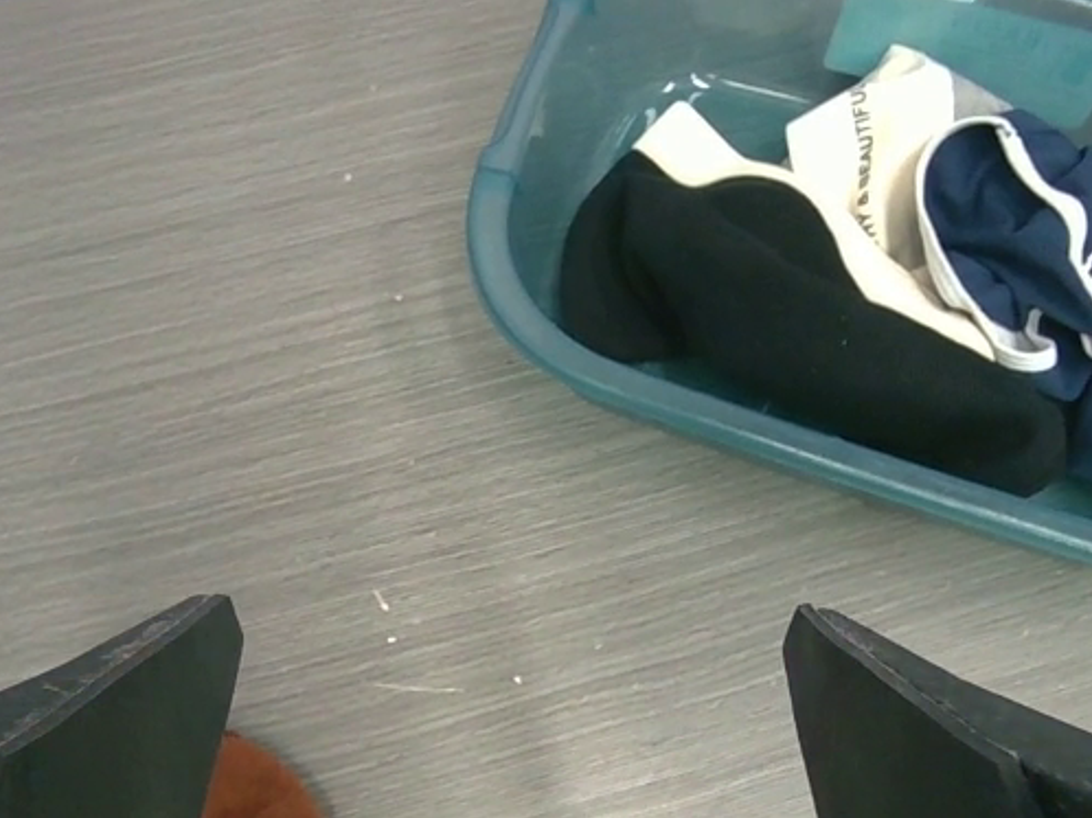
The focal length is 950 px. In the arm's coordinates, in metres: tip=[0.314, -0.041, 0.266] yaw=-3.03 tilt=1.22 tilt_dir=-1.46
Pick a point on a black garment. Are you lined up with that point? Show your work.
Black garment: at (704, 277)
Spot straight below the gripper: (510, 766)
Offset right in the picture ≈ 0.077 m
Offset up in the picture ≈ 0.181 m
Picture right, in the arm's axes = (cos(yaw), sin(yaw)) = (cos(-3.03), sin(-3.03)) = (-0.994, -0.111)
Picture up, in the arm's axes = (-sin(yaw), cos(yaw)) = (0.111, -0.994)
Move = offset right · picture right + offset up · picture up = 0.077 · (-0.994, -0.111) + 0.181 · (0.111, -0.994) = (-0.056, -0.188) m
New position = tip + move = (0.314, -0.041) + (-0.056, -0.188) = (0.258, -0.229) m
Length of the move = √((-0.056)² + (-0.188)²) = 0.196 m
Lined up (within 0.02 m)? 0.196 ≥ 0.02, so no
